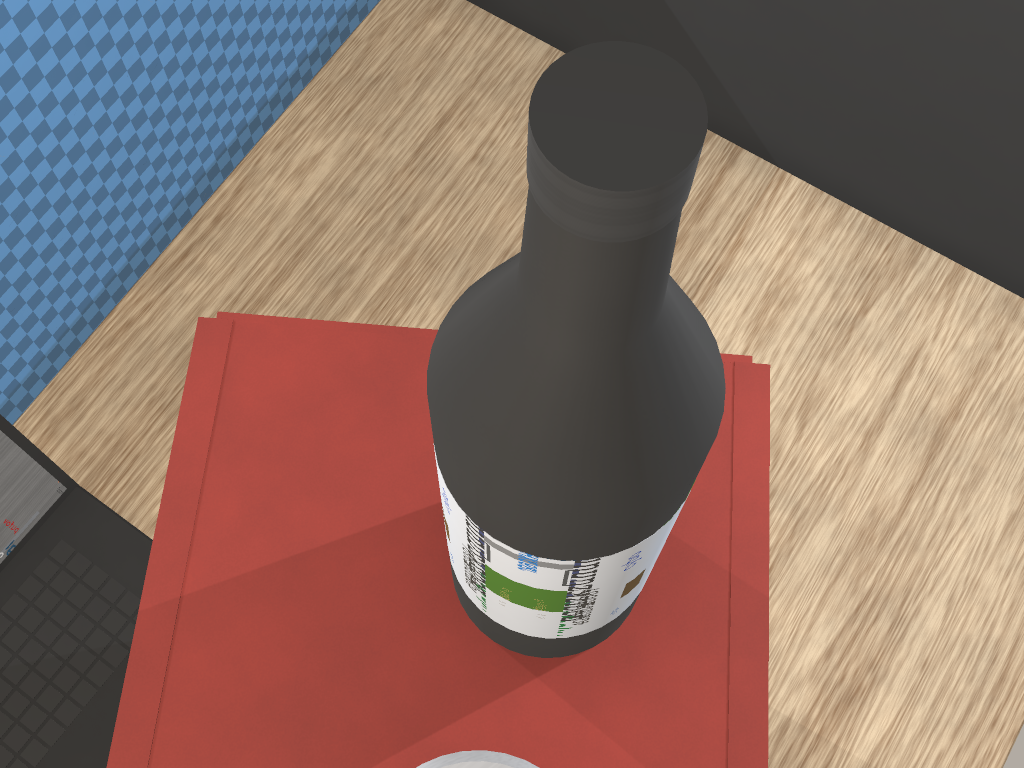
Prompt: The bottle near column 579, row 363 closer than 100 millimeters to the lens? Reply YES or NO.
Response: NO

Prompt: the depth at the surface at column 512, row 156? [mm]
Response: about 1205 millimeters

Prompt: From where this photo was taken, how far away is the surface at column 93, row 534? [mm]
Response: about 1042 millimeters

Prompt: Does the surface at column 278, row 647 or the surface at column 804, row 717 sit farther from the camera?
Response: the surface at column 804, row 717

